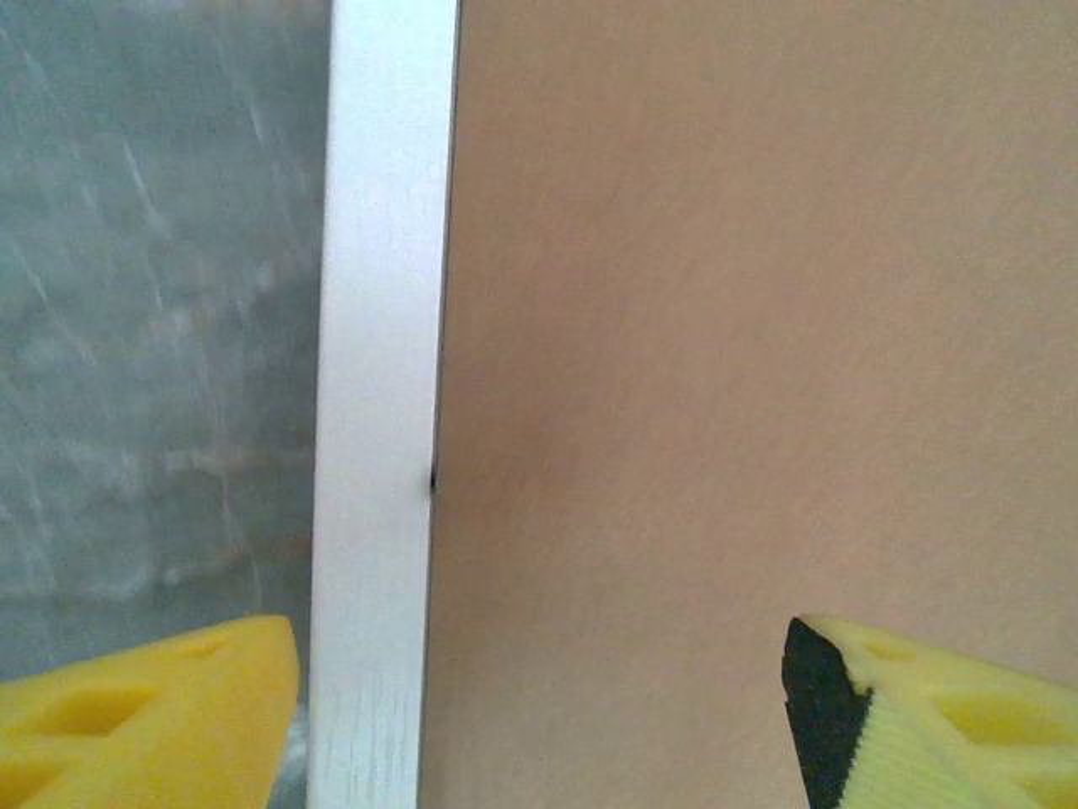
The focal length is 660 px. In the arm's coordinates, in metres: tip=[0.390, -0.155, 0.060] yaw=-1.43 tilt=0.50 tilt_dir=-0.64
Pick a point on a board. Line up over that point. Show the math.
Board: at (743, 339)
Going straight down, the gripper lands at: (474, 569)
Offset right in the image ≈ 0.059 m
Offset up in the image ≈ 0.042 m
Image right, in the arm's axes = (cos(yaw), sin(yaw)) = (cos(-1.43), sin(-1.43)) = (0.140, -0.990)
Image up, in the arm's axes = (-sin(yaw), cos(yaw)) = (0.990, 0.140)
Move = offset right * image right + offset up * image up = 0.059 * (0.140, -0.990) + 0.042 * (0.990, 0.140) = (0.050, -0.053) m
New position = tip + move = (0.390, -0.155) + (0.050, -0.053) = (0.440, -0.208) m
Length of the move = sqrt(0.050^2 + (-0.053)^2) = 0.073 m
Lined up already (within 0.02 m)? 0.073 >= 0.02, so no
